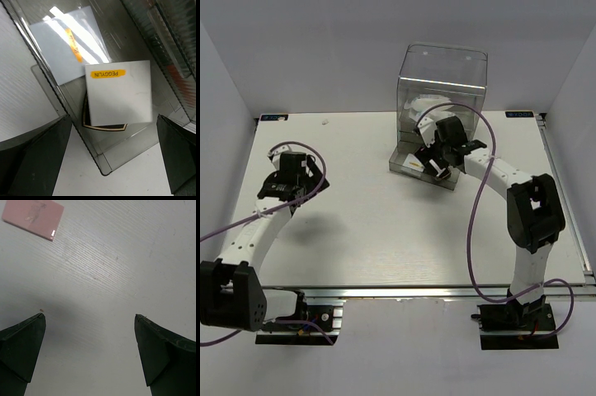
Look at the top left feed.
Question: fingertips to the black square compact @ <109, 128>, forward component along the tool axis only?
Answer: Roughly 2.9 centimeters ahead of the tips.

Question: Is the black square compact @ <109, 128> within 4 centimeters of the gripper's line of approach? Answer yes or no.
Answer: No.

